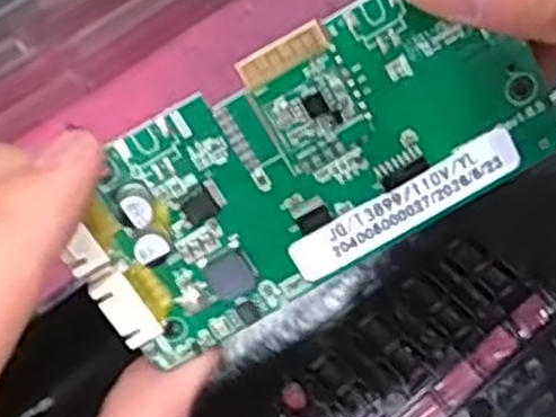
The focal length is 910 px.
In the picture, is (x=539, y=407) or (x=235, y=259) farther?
(x=539, y=407)

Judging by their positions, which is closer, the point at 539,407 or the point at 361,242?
the point at 361,242

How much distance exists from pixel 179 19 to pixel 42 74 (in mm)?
53

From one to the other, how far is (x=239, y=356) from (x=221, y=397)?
0.01 metres

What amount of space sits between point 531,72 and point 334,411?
0.13 m

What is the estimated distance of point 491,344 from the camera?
275 mm

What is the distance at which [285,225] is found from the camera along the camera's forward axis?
179 mm

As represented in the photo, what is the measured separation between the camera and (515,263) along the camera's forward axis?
28.3 centimetres

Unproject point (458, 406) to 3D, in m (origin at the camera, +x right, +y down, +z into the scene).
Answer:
(0.054, 0.059, 0.270)

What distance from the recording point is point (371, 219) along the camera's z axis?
0.18m

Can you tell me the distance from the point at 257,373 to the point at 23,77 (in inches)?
4.82

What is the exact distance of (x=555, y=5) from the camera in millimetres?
148

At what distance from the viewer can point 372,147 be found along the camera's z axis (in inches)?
6.90

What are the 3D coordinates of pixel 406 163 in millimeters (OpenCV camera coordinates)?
(25, -9, 177)

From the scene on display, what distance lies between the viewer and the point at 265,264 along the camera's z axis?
181 mm

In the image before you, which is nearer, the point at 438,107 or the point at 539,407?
the point at 438,107

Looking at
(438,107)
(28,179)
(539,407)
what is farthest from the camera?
(539,407)

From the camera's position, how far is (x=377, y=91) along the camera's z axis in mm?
171

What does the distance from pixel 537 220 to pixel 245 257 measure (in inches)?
5.46

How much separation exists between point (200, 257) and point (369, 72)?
0.05 m

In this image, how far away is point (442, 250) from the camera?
0.28 metres

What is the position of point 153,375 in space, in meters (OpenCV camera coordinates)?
(-0.025, 0.034, 0.187)

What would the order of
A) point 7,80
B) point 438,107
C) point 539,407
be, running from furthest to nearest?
point 7,80
point 539,407
point 438,107
